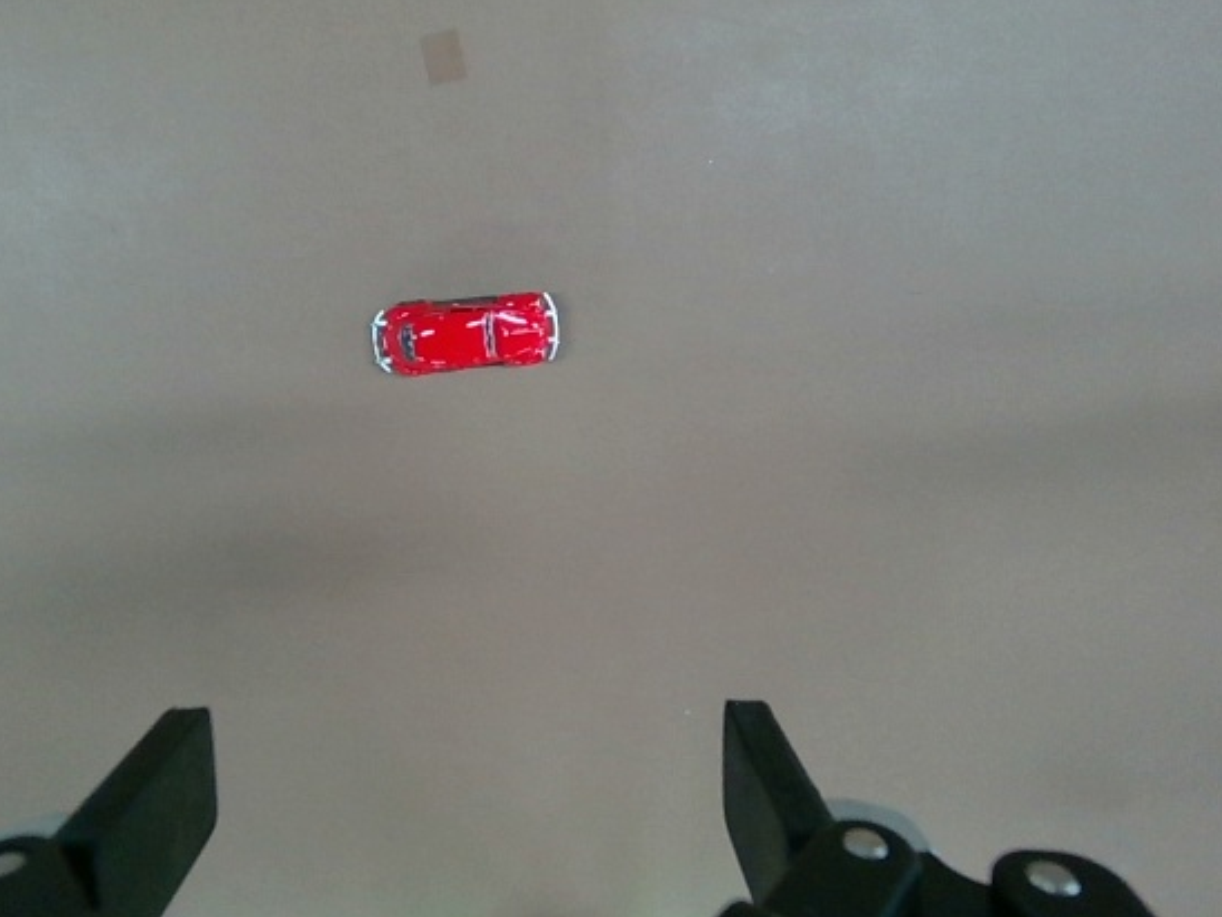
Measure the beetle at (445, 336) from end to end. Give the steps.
Physical size: about 12.0 cm
Opposite edges: (371, 342), (558, 328)
Apparent size = sqrt((558 - 371)^2 + (342 - 328)^2) = 188 px
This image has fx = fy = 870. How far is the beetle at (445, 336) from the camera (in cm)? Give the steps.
Distance from the camera = focal length * physical size / apparent size = 870 * 12.0 / 188 = 55.5 cm
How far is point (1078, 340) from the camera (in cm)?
56.6
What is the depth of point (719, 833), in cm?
63.7
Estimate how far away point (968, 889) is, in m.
0.103
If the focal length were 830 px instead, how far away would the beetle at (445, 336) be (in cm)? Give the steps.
Distance from the camera = focal length * physical size / apparent size = 830 * 12.0 / 188 = 53.0 cm
